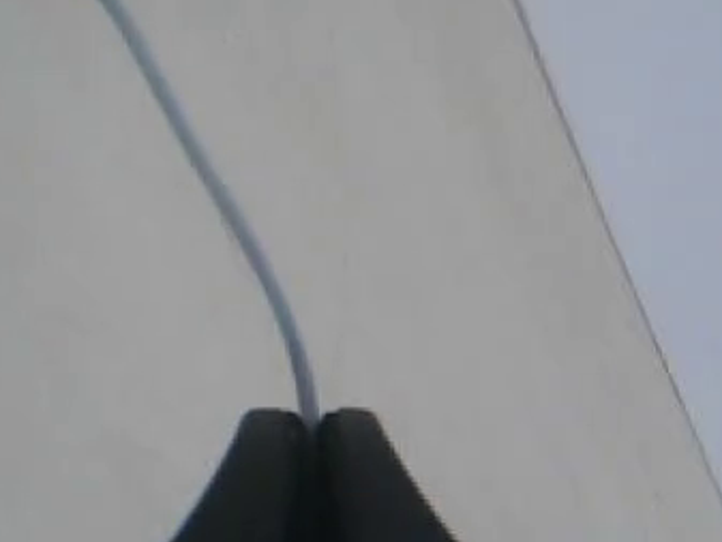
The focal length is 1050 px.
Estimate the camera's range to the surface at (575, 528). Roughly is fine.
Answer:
46 cm
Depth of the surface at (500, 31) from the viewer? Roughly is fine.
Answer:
40 cm
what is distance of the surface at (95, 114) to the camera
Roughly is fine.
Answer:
31 cm
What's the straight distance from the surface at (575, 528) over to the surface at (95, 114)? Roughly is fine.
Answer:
27 cm
